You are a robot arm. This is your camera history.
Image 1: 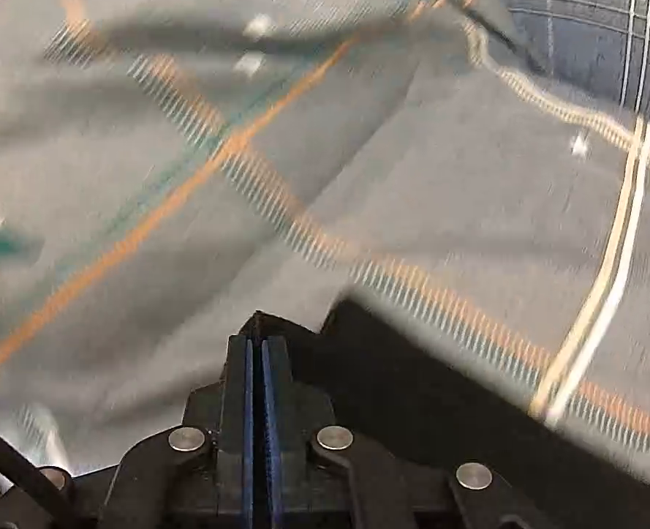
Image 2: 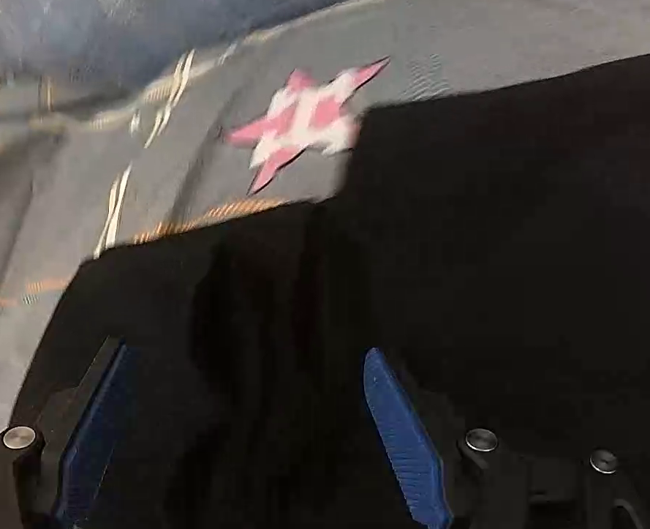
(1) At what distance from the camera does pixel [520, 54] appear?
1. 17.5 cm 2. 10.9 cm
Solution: 1
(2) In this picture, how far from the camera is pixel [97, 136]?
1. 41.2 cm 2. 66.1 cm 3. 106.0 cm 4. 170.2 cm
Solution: 1
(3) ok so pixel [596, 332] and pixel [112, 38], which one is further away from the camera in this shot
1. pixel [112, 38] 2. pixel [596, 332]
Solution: 1
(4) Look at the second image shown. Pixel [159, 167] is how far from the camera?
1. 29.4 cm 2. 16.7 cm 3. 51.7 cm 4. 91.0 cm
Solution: 1
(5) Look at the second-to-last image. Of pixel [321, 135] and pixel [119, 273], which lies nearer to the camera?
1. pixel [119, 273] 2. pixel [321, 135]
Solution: 1
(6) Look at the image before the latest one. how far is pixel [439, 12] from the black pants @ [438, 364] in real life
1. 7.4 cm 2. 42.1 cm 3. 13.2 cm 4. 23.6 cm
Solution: 4
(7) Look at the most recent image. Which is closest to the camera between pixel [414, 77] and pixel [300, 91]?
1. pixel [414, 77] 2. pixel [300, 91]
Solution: 1
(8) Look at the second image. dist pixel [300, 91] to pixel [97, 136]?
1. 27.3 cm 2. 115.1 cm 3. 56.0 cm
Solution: 1
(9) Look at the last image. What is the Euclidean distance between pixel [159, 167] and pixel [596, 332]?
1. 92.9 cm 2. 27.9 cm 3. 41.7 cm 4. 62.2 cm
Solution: 2
